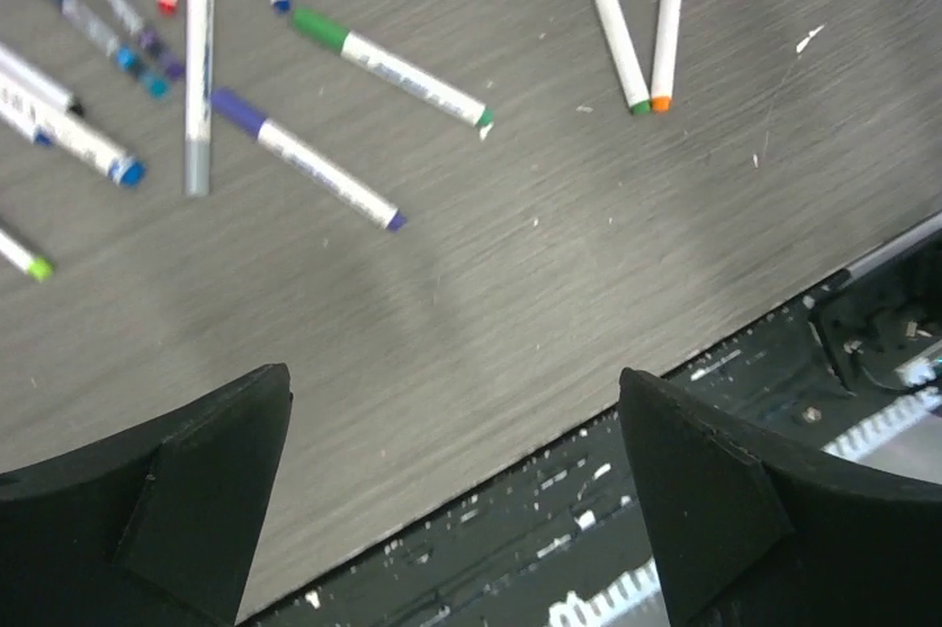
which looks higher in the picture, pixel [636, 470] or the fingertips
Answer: In the picture, the fingertips appear higher than pixel [636, 470].
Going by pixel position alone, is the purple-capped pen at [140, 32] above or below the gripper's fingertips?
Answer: In the image, the purple-capped pen at [140, 32] is above the gripper's fingertips.
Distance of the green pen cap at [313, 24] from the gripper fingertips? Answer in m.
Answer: 0.256 metres, roughly.
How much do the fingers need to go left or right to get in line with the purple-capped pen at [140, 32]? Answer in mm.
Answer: Roughly 167 millimetres left for the purple-capped pen at [140, 32].
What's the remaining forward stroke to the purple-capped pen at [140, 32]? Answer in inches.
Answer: 8.7 inches in the pointing direction.
